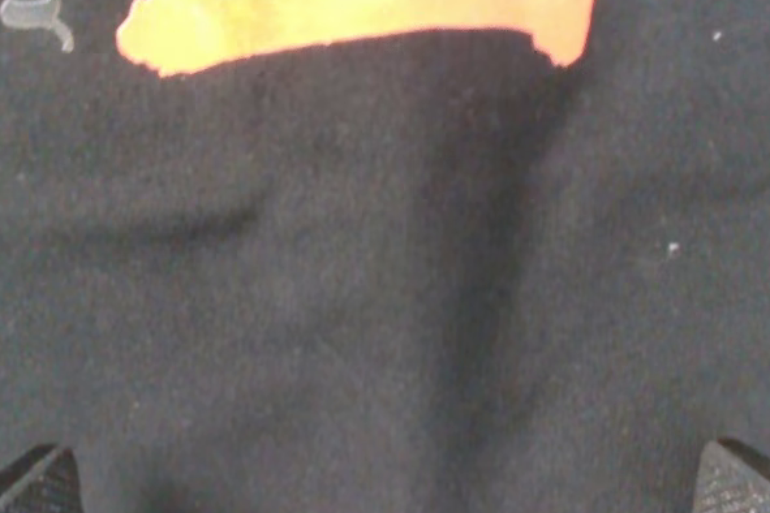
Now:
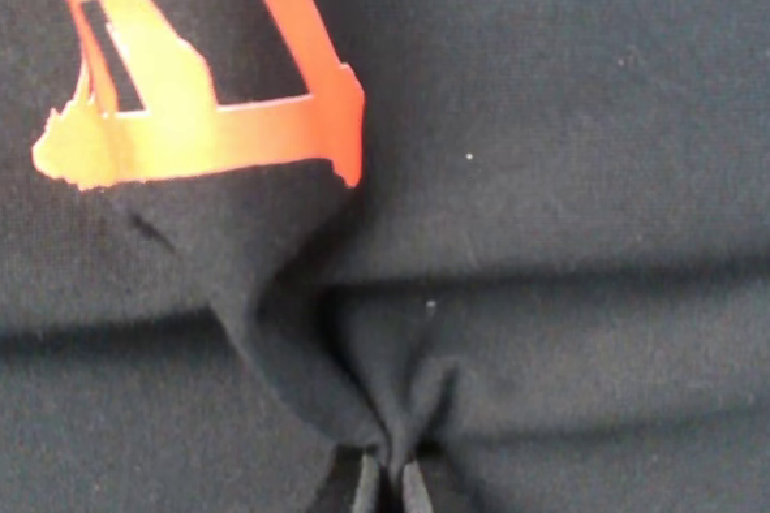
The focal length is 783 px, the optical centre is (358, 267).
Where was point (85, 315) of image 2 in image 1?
[210, 206]
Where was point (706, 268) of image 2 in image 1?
out of view
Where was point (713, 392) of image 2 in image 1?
out of view
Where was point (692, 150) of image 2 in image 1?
out of view
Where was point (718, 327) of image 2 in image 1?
out of view
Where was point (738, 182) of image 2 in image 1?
out of view
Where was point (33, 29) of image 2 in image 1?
out of view
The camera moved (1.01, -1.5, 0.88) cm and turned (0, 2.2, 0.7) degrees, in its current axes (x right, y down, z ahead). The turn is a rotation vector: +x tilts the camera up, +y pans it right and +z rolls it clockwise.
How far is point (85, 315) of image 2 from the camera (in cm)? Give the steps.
Match in image 1: (210, 206)
Lens distortion: small
With the camera's turn undone = (210, 206) rotated by (0, -2.2, -0.7) degrees = (178, 208)
Parallax in y = 208 - 315 = -107 px
Pixels from centre = 208 - 267 = -59 px
Depth = (focal length · move down - pixels from centre · move ahead) / parallax = (783 · (-1.5) - (-59) · 0.88) / (-107) = (-1174.5 - (-51.92)) / (-107) = -1122.58 / (-107) = 10.5 cm
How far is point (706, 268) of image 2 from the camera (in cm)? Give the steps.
Match in image 1: out of view, so can't triangulate
Depth ≈ 10.3 cm
